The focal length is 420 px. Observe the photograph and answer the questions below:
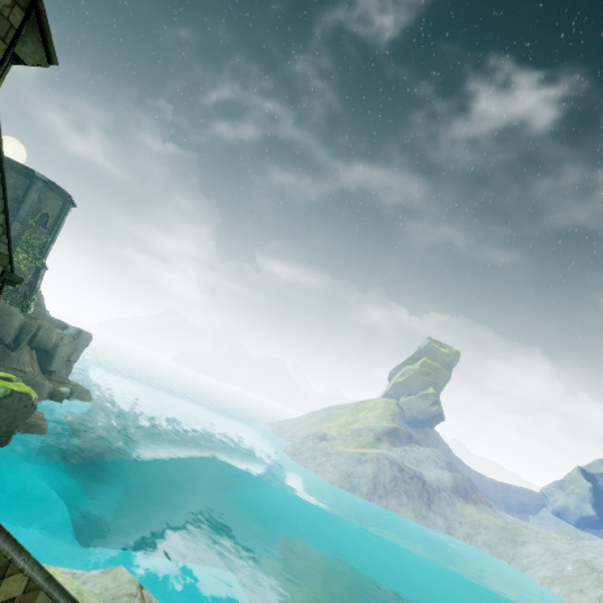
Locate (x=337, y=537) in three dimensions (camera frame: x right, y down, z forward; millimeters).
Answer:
(2889, 19645, 33853)

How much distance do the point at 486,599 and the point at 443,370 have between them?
148 feet

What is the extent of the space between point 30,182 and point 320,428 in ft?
175

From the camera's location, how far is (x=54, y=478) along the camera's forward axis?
22243 mm

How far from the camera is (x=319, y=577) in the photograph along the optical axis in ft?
98.4

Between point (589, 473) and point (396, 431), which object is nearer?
point (396, 431)

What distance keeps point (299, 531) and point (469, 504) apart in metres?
20.8

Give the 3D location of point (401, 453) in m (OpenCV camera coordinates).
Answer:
(11.64, 18.19, 49.51)

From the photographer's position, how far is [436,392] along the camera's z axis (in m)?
71.9

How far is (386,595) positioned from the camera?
29490 millimetres

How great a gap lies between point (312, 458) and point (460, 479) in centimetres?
1718

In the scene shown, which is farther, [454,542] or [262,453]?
[262,453]

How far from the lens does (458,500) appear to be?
4467cm

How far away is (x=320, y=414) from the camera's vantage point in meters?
74.7

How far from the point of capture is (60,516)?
1613 cm

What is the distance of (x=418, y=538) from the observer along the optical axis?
36.1m

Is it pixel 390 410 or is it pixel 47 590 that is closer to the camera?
pixel 47 590

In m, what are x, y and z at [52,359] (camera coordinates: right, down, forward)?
(-20.47, 4.85, 32.52)

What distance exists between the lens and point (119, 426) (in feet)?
205

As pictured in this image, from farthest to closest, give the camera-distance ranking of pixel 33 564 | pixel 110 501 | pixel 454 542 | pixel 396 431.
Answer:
pixel 396 431 > pixel 454 542 > pixel 110 501 > pixel 33 564

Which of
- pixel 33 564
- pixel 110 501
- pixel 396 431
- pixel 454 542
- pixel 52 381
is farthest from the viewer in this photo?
pixel 396 431

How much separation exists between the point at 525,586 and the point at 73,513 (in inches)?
1363

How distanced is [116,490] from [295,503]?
52.2 ft
